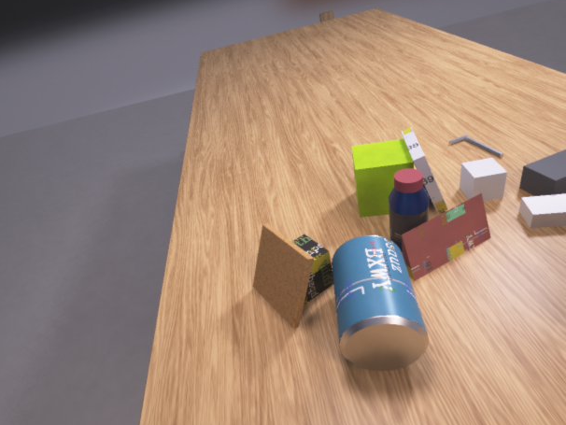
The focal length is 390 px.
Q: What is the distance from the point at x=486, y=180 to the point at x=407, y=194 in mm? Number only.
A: 144
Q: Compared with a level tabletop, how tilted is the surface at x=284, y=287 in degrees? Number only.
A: 65
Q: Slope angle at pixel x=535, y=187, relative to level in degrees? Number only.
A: 90
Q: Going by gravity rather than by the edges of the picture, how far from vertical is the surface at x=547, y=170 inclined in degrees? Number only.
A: 89
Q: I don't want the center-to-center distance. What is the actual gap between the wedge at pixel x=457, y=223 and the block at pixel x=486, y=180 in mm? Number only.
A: 55
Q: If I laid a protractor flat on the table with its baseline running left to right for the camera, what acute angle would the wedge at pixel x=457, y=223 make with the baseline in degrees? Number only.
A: 28
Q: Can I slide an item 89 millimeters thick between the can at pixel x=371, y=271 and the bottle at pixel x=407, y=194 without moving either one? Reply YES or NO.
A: NO
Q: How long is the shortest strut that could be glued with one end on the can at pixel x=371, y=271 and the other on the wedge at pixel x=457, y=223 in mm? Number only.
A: 13
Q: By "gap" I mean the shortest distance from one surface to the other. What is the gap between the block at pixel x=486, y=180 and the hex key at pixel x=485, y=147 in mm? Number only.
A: 69
